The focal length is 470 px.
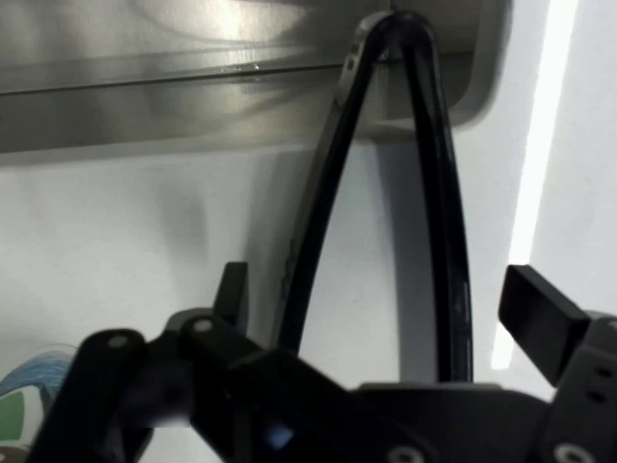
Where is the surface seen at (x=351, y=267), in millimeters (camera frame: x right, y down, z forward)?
(17, 14, 187)

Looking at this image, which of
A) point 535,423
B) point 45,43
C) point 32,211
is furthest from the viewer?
point 45,43

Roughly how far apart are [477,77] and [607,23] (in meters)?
0.040

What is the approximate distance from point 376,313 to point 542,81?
0.104 meters

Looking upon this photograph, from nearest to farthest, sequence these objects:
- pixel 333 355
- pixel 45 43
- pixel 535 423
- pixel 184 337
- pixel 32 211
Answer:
1. pixel 535 423
2. pixel 184 337
3. pixel 32 211
4. pixel 333 355
5. pixel 45 43

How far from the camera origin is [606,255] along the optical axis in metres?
0.190

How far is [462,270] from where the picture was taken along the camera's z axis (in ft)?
0.565

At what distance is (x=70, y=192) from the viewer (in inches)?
6.36

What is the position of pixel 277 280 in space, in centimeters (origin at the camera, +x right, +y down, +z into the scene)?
(-1.3, 1.9, 18.7)

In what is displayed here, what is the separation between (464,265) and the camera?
0.565 ft

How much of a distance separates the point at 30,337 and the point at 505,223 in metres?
0.195

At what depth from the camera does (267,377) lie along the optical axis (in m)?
0.088

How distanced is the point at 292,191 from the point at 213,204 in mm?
29

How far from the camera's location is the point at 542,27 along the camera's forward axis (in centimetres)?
15.1

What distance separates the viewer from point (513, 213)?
0.180m

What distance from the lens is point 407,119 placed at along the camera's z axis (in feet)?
0.553

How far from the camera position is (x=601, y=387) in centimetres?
9.0

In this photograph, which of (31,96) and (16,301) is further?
(31,96)

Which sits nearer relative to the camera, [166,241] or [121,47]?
[166,241]

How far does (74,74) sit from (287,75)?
0.143m

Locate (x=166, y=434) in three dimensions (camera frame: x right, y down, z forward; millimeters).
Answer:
(-69, 98, 224)

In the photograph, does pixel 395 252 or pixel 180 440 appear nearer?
pixel 395 252

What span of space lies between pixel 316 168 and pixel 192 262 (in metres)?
0.061
